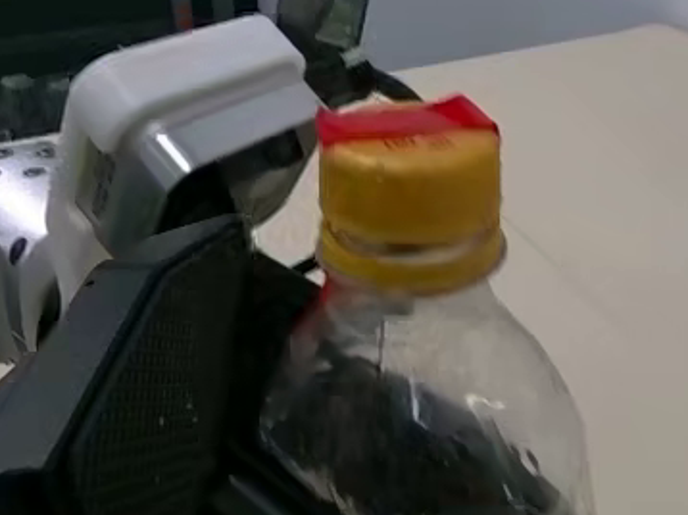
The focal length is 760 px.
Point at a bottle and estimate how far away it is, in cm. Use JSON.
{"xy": [427, 456], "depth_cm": 11.0}
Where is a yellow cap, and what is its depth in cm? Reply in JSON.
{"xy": [410, 204], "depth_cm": 10.0}
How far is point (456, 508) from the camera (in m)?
0.11
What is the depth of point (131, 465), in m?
0.07
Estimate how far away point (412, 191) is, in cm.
9.9
